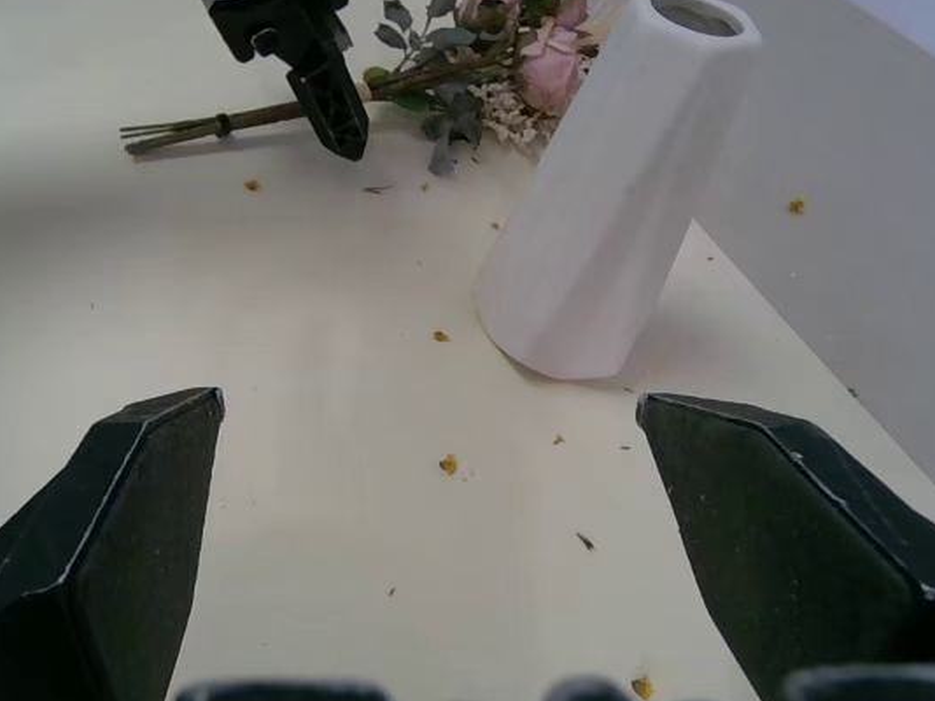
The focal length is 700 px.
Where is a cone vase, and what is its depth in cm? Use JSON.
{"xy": [611, 202], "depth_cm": 24.6}
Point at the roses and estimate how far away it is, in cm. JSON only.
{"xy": [505, 48], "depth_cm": 41.1}
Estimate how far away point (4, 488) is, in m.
0.236
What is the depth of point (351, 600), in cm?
23.0
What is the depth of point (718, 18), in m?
0.233
